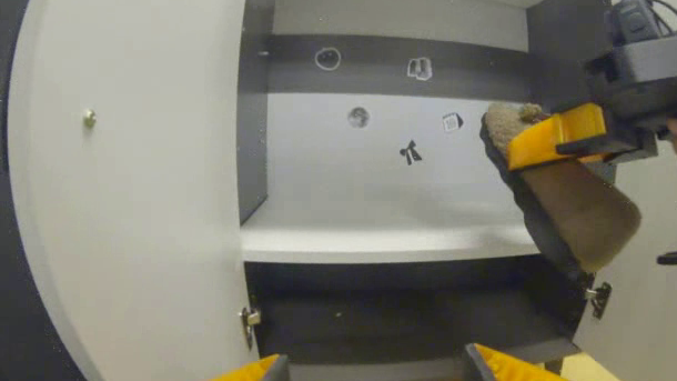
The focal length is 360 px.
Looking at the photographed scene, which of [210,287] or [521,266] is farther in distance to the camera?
[521,266]

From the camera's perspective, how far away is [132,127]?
16.1 cm

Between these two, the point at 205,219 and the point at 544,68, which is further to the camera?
the point at 544,68

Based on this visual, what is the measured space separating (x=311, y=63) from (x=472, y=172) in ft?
1.121

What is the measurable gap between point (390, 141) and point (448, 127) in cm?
10.7

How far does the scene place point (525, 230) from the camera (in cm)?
40.0

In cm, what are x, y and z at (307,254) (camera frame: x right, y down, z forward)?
(-3.1, 7.2, 34.3)

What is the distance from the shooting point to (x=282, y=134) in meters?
0.545

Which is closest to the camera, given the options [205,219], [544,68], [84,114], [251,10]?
[84,114]

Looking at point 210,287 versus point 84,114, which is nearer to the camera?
point 84,114

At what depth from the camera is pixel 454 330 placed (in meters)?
0.475

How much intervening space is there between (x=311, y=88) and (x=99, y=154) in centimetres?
43.8

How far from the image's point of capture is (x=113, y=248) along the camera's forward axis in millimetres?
146

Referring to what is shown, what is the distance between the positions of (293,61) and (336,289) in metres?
0.437

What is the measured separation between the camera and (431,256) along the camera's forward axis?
34.8cm

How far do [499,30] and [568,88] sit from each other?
0.194 m

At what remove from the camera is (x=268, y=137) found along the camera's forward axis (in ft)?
1.778

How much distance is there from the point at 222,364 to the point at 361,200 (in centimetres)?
36.1

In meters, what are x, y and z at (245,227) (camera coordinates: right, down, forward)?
(-0.111, 0.050, 0.412)

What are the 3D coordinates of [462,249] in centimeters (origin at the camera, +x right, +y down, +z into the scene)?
(12.8, 7.0, 34.8)

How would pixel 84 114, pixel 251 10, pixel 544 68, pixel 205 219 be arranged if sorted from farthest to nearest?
pixel 544 68, pixel 251 10, pixel 205 219, pixel 84 114

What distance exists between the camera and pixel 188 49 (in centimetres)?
21.2

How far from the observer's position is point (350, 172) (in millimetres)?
561
